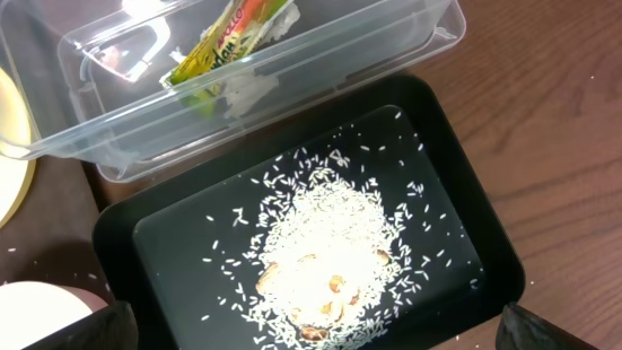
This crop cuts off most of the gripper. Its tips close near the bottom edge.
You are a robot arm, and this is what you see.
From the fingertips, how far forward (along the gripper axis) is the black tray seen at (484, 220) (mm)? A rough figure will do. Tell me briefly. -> 170 millimeters along the approach axis.
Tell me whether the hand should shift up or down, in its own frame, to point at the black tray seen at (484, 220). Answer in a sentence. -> You'd move down.
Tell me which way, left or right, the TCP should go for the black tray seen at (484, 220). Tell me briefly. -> My answer: right.
